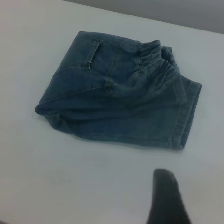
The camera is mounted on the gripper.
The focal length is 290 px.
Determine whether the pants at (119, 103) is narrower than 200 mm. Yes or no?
No.
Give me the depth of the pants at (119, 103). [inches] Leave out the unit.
20.9
